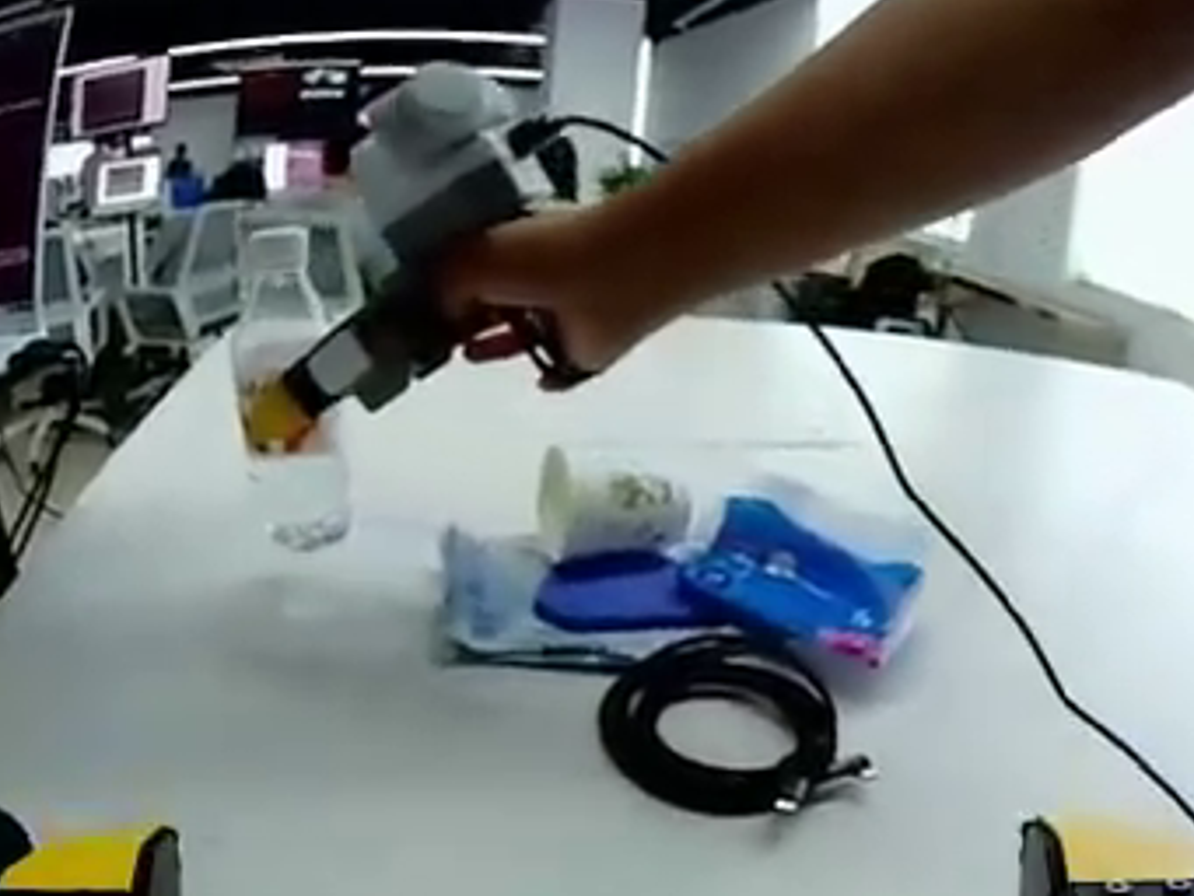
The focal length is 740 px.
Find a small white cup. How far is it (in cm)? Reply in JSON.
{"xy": [600, 502], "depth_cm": 43.5}
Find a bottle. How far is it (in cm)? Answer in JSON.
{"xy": [299, 474], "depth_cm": 37.8}
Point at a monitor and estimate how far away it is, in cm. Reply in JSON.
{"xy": [120, 96], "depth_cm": 248.2}
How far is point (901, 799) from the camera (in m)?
0.308
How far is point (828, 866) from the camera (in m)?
0.274
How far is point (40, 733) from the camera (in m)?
0.290
